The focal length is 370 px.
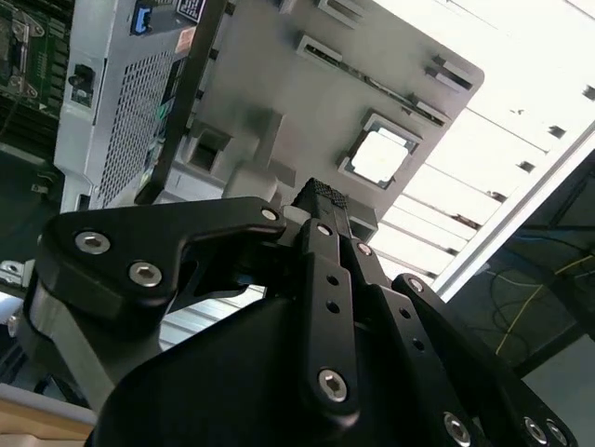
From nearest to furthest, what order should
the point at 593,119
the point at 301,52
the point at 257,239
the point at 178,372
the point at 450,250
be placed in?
1. the point at 178,372
2. the point at 257,239
3. the point at 301,52
4. the point at 593,119
5. the point at 450,250

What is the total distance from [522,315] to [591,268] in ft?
1.06

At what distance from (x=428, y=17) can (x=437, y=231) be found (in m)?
0.22

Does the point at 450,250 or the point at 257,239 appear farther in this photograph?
the point at 450,250

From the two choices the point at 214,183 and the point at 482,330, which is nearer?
the point at 214,183

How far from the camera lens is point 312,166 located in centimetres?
36.9

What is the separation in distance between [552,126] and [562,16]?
0.310 ft

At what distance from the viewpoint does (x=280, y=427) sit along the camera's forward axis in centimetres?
6.1

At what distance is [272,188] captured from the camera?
0.23 m

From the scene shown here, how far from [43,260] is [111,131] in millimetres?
167

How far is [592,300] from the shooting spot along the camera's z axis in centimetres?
147.6

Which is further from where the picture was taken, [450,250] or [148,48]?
[450,250]

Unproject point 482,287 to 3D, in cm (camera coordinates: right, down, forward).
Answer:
(75.5, 26.9, 148.5)

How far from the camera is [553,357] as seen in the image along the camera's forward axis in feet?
5.37

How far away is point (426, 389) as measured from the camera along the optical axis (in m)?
0.07

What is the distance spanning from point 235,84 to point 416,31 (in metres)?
0.16

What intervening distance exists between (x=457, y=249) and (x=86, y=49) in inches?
15.66

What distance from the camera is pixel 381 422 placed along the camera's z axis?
0.227 ft

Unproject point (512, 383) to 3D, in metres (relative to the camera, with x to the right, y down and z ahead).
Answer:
(0.055, 0.042, 0.093)

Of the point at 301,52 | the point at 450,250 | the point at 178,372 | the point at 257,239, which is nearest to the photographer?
the point at 178,372

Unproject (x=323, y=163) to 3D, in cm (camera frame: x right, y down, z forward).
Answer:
(2.8, -5.7, 36.8)

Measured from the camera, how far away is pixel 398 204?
396mm

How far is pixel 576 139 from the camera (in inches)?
13.75
